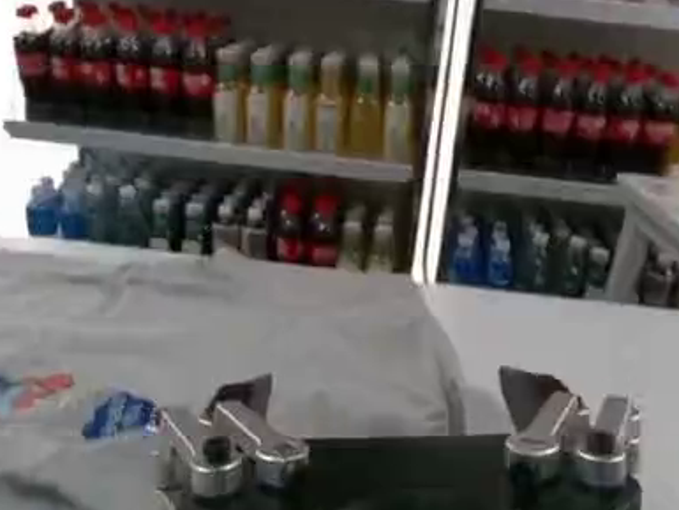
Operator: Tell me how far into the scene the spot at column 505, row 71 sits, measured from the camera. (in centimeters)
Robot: 119.2
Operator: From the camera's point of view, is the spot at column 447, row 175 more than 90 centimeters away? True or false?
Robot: true
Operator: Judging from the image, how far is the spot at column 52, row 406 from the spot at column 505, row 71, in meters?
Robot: 1.098
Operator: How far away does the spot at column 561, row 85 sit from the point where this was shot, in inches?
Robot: 45.9
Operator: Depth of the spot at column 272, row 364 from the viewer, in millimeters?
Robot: 387
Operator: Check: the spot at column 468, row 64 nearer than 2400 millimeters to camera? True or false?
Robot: true
